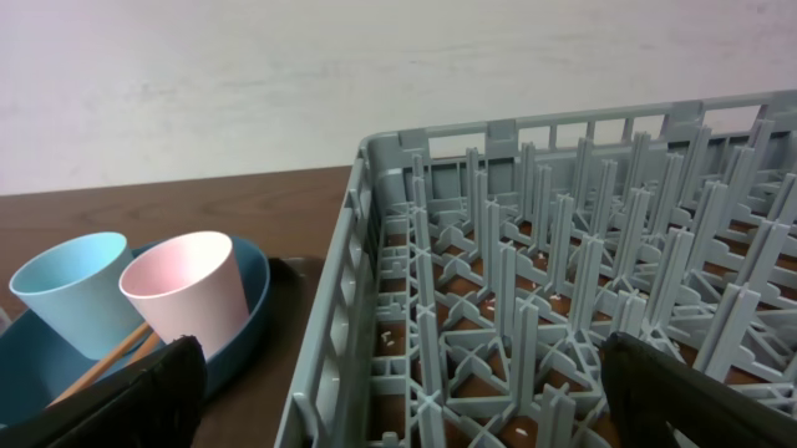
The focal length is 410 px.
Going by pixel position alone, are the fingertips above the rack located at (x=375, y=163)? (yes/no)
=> no
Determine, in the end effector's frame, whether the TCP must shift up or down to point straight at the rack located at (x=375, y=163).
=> down
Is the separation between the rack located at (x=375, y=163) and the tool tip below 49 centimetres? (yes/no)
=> yes
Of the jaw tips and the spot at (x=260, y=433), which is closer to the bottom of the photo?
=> the spot at (x=260, y=433)
